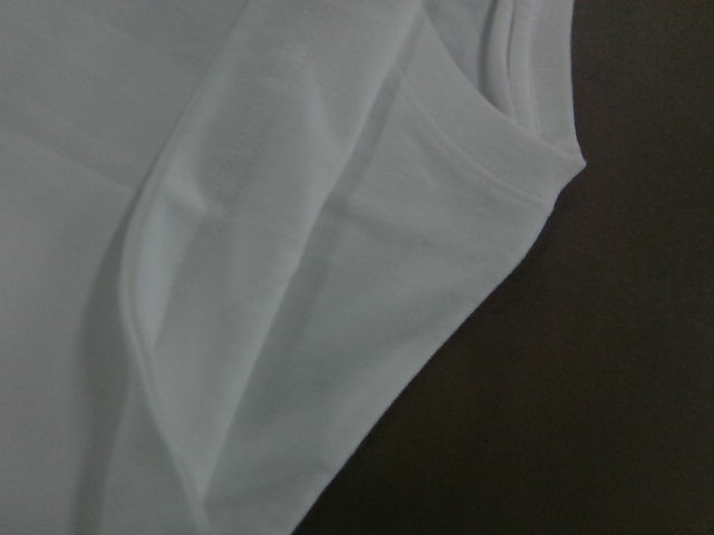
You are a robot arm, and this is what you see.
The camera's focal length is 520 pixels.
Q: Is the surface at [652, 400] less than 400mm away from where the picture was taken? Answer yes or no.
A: yes
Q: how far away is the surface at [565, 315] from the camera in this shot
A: 195mm
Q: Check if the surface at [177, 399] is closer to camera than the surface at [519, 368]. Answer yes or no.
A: yes
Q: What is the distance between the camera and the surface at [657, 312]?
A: 205mm
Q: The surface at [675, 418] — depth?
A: 205mm
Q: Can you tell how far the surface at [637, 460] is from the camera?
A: 199mm
